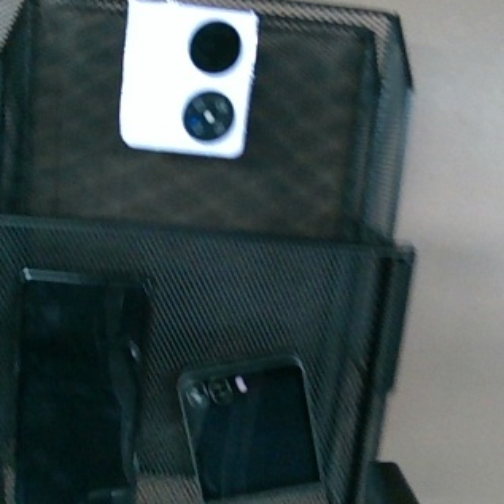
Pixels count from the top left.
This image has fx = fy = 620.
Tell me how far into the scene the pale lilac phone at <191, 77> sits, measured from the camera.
Approximately 14.4 inches.
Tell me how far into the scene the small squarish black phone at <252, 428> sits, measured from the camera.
Approximately 13.8 inches.
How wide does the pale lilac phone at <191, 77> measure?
It measures about 3.1 inches.
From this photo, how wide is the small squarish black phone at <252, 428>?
Just about 2.8 inches.
